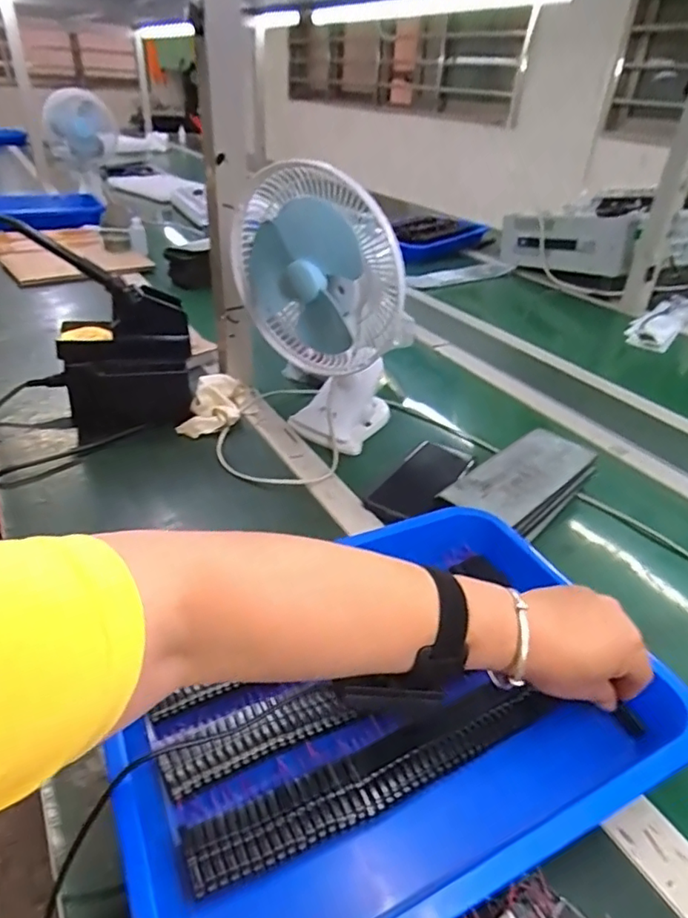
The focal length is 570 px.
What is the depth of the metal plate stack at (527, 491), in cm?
63.0
